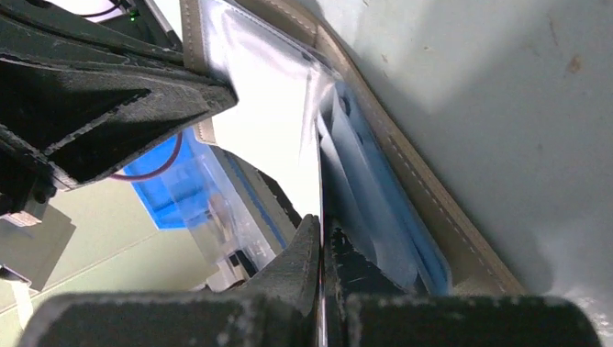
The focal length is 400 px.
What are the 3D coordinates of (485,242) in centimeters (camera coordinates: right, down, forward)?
(4.6, 1.8, 9.9)

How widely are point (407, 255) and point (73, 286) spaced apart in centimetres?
189.3

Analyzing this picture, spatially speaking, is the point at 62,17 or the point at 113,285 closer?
the point at 62,17

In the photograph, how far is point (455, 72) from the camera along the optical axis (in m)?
0.084

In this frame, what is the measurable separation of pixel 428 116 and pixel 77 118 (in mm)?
145

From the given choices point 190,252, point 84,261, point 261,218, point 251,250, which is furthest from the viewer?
point 190,252

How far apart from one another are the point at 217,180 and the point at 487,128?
0.480 meters

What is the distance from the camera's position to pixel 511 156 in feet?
0.263

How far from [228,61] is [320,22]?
53 millimetres

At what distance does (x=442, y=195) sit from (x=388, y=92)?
0.105 feet

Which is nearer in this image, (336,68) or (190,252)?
(336,68)

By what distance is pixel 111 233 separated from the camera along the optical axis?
1649mm

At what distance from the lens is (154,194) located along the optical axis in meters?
0.718

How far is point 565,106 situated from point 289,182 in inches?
5.25

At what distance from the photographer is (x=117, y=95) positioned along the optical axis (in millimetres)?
166

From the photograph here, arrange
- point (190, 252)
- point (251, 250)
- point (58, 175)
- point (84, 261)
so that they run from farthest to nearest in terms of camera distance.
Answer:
point (190, 252)
point (84, 261)
point (251, 250)
point (58, 175)

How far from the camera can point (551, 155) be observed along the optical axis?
0.234ft

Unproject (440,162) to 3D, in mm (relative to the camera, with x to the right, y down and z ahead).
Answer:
(35, -3, 103)

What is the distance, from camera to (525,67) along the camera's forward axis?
69 mm

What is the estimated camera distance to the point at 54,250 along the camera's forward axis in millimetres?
871

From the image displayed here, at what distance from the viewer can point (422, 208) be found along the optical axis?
0.114 m

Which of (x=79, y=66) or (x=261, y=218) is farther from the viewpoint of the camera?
(x=261, y=218)

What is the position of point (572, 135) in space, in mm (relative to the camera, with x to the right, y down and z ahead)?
(46, -7, 66)
